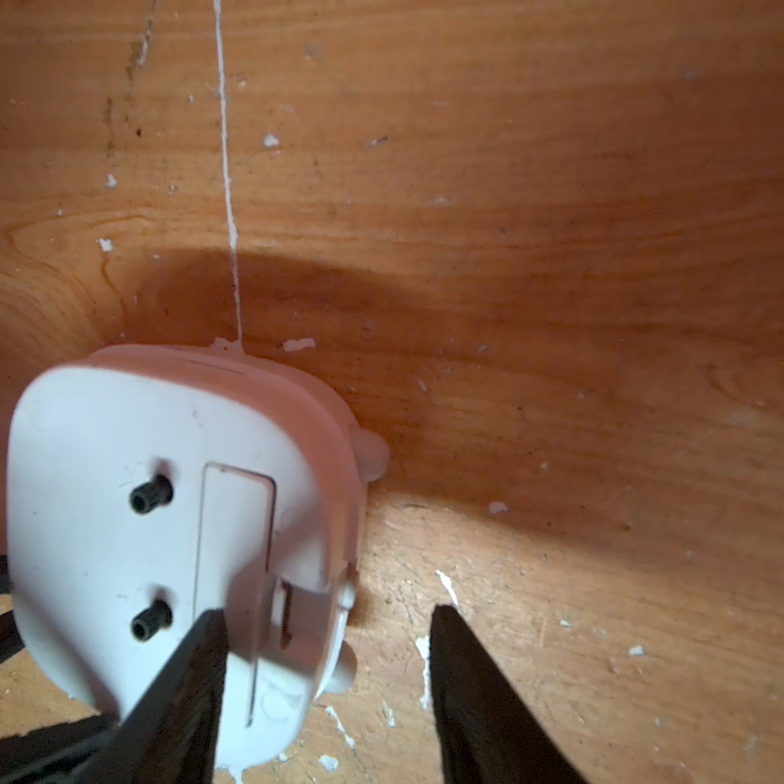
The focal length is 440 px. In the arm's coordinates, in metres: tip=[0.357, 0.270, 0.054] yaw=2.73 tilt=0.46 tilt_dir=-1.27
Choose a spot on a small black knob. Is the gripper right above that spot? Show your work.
Small black knob: pixel (154, 494)
Spot straight below the gripper: (334, 630)
Gap right in the picture ≈ -0.041 m
Gap up in the picture ≈ 0.026 m
Picture right, in the arm's axes = (cos(yaw), sin(yaw)) = (cos(2.73), sin(2.73)) = (-0.916, 0.400)
Picture up, in the arm's axes = (-sin(yaw), cos(yaw)) = (-0.400, -0.916)
Move = gap right × picture right + gap up × picture up = -0.041 × (-0.916, 0.400) + 0.026 × (-0.400, -0.916) = (0.027, -0.040) m
New position = tip + move = (0.357, 0.270) + (0.027, -0.040) = (0.384, 0.230) m
Distance to move = √(0.027² + (-0.040)²) = 0.048 m
Lined up (within 0.02 m)? 0.048 ≥ 0.02, so no
